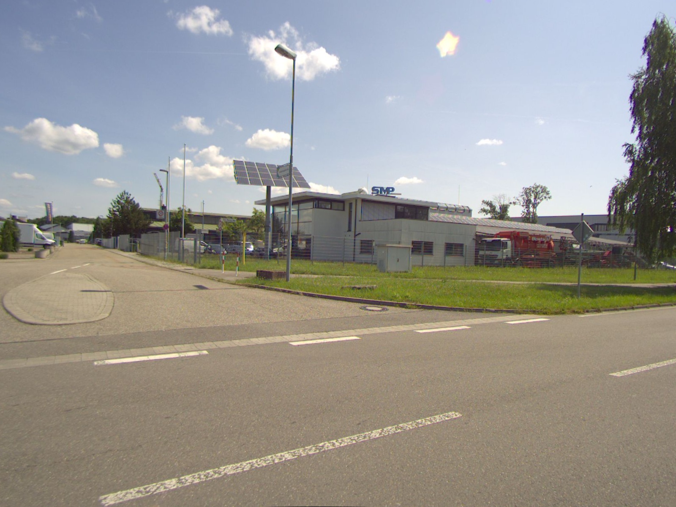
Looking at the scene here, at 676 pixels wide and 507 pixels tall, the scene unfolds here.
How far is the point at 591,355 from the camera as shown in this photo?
268 inches

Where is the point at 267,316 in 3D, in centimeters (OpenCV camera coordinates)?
(-160, 137, 934)

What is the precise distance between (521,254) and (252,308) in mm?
39752

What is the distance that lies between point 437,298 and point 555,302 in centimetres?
368

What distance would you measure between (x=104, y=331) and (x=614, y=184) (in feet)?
97.3

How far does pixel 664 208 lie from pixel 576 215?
13998 mm

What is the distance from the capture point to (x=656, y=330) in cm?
945

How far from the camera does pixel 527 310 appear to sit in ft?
39.8

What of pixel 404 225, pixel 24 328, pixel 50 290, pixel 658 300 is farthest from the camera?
pixel 404 225

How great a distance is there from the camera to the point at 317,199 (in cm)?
4783

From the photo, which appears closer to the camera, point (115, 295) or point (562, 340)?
point (562, 340)

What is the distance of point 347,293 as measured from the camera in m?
12.7

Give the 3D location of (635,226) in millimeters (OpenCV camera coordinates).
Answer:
(16565, -1468, 23899)

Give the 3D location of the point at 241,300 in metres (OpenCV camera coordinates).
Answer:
(-2.60, 1.22, 11.11)

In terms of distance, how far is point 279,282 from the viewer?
46.9 ft

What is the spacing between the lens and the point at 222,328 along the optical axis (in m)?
7.95

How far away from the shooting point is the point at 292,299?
11.8 metres

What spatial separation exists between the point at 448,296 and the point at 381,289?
2037 millimetres

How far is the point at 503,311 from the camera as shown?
11885 millimetres

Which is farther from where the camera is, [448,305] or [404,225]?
[404,225]

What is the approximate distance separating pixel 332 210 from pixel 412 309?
1358 inches

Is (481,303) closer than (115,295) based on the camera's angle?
No

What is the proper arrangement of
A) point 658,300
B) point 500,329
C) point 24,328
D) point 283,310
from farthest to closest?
point 658,300 > point 283,310 > point 500,329 > point 24,328
